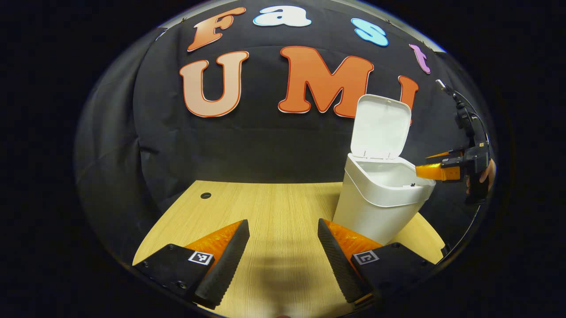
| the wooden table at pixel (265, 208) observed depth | 20.7 inches |
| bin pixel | (380, 208) |
